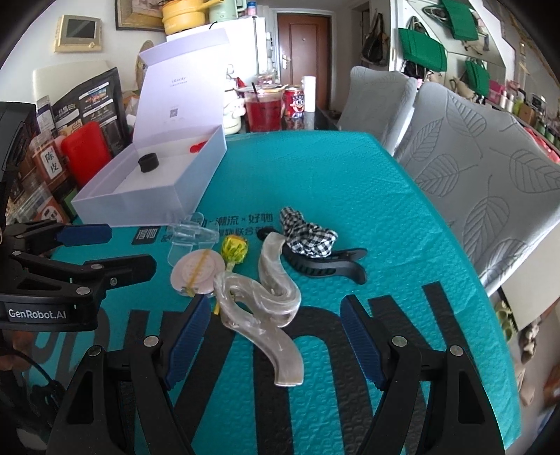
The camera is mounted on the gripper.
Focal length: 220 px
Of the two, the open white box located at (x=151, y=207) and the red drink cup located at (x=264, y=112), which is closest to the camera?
Closer: the open white box
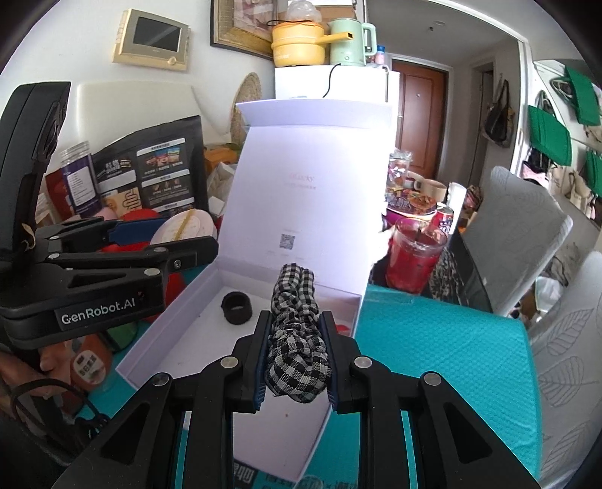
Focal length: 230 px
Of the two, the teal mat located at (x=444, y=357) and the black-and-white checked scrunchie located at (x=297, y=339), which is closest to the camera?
Closer: the black-and-white checked scrunchie
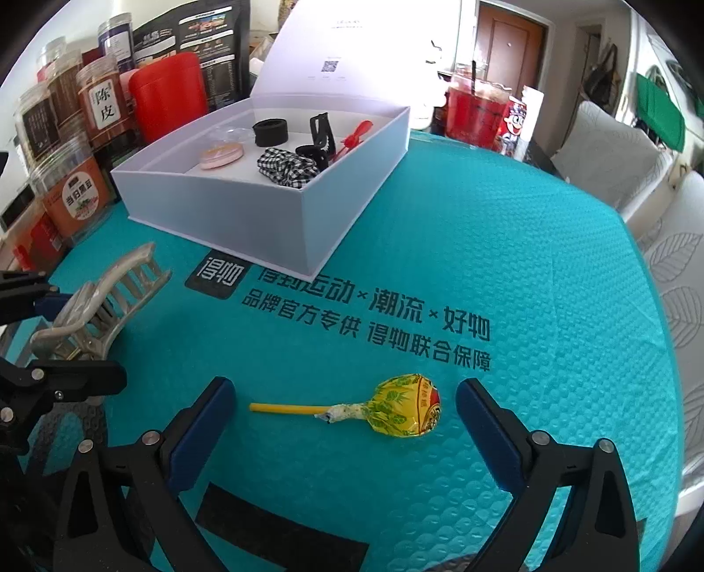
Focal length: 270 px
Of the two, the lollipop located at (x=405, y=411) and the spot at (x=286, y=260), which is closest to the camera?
Closer: the lollipop located at (x=405, y=411)
